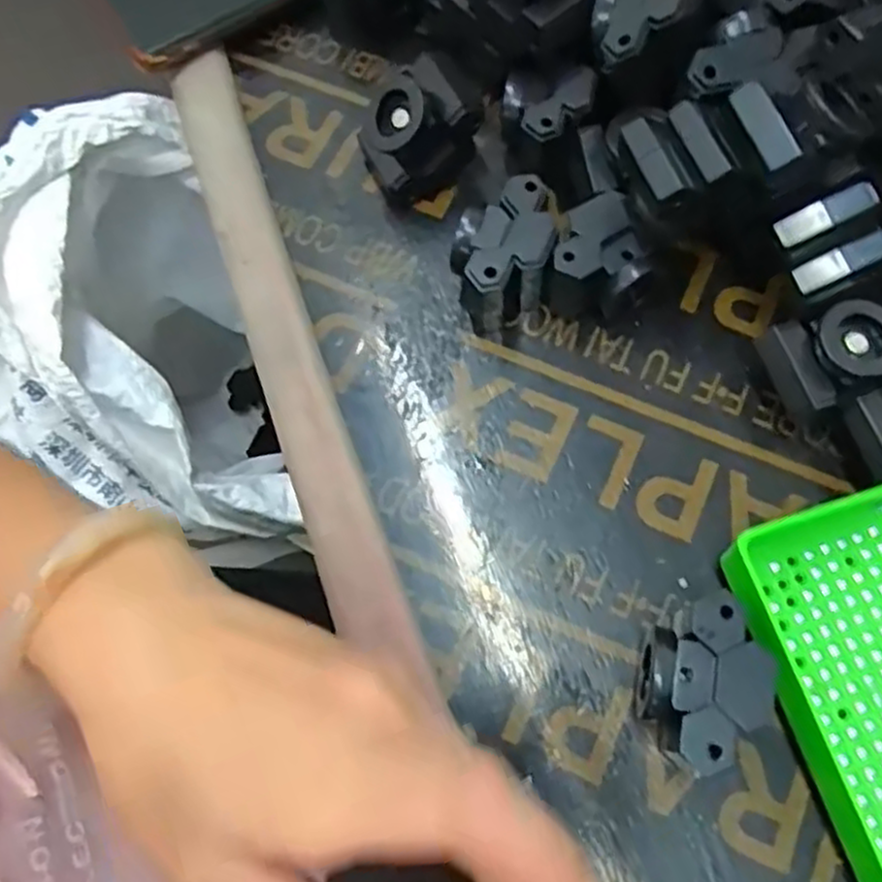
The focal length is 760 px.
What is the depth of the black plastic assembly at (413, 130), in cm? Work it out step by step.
Edges: (366, 166), (477, 89)
Physical size ≈ 6.1 cm
Size in pixels = √((477 − 366)² + (166 − 89)²) = 135 px
Depth = focal length × physical size / size in pixels = 760 × 6.1 / 135 = 34.3 cm
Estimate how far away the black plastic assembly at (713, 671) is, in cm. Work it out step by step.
Edges: (646, 635), (734, 762)
Physical size ≈ 5.4 cm
Size in pixels = √((734 − 646)² + (762 − 635)²) = 155 px
Depth = focal length × physical size / size in pixels = 760 × 5.4 / 155 = 26.5 cm
